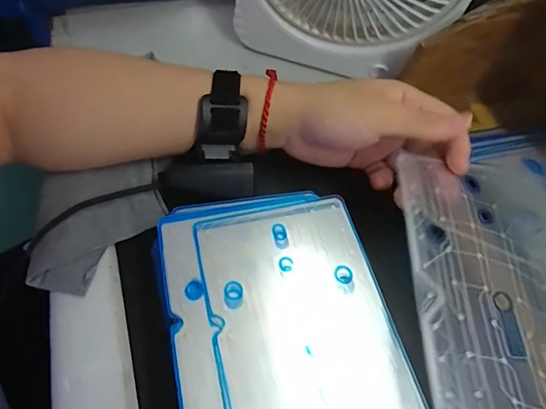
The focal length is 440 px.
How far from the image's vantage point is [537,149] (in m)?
0.400

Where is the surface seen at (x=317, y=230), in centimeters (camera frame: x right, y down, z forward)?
(2.9, 1.6, 32.0)

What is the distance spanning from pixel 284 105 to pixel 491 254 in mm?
162

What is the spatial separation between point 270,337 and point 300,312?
25 mm

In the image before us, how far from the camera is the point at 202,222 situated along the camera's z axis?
31.0 cm

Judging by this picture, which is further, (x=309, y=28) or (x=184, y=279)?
(x=309, y=28)

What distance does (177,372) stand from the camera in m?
0.276

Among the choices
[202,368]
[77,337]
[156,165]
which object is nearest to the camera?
[202,368]

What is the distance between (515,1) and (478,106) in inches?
4.61

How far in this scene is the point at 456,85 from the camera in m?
0.427

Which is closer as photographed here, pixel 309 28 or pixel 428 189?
pixel 428 189

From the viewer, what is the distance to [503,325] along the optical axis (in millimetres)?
286

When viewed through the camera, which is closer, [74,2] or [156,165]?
[156,165]

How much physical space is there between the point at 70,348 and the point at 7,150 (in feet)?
0.531

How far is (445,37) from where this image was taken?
14.22 inches

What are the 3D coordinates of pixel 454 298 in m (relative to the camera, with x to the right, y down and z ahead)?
(0.101, 0.051, 0.283)

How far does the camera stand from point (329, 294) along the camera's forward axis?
0.305m

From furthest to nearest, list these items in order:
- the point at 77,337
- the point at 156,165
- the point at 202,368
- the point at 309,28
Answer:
the point at 309,28 → the point at 156,165 → the point at 77,337 → the point at 202,368

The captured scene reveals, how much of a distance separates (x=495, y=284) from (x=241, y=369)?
0.519 ft

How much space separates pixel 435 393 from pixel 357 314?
5.7 cm

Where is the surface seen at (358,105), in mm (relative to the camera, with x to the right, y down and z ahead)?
(59, -72, 318)

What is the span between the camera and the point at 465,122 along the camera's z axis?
29.7cm

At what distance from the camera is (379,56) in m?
0.424
